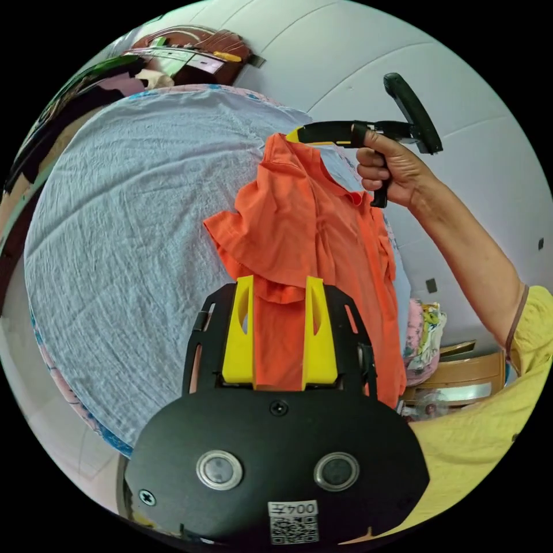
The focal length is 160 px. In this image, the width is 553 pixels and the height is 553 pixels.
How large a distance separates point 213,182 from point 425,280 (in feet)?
6.686

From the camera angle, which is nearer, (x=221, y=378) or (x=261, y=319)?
(x=221, y=378)

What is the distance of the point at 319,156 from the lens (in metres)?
0.402

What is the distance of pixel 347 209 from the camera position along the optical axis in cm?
54.8

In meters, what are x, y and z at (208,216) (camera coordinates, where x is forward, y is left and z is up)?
(0.243, 0.116, 0.107)

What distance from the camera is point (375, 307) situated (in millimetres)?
492

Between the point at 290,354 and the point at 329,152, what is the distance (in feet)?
3.029

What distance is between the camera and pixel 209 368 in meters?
0.062

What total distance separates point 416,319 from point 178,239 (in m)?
1.942

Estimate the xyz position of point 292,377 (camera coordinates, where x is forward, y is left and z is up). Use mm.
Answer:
(261, -25, -169)

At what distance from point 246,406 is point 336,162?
0.963m

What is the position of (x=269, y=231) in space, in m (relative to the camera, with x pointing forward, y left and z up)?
(0.260, 0.015, 0.083)

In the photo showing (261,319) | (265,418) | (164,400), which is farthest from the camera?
(261,319)

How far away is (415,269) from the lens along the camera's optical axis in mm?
1337

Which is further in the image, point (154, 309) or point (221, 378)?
point (154, 309)

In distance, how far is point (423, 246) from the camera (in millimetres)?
1126

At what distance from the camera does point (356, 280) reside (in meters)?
0.451

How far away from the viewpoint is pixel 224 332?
0.078 metres

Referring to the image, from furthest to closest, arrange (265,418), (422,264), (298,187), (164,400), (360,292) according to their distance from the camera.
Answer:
(422,264)
(360,292)
(298,187)
(164,400)
(265,418)

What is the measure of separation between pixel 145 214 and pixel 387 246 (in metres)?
0.805

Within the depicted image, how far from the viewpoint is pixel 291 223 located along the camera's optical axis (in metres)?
0.307

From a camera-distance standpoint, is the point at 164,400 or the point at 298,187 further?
the point at 298,187

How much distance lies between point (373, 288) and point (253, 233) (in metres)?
0.471
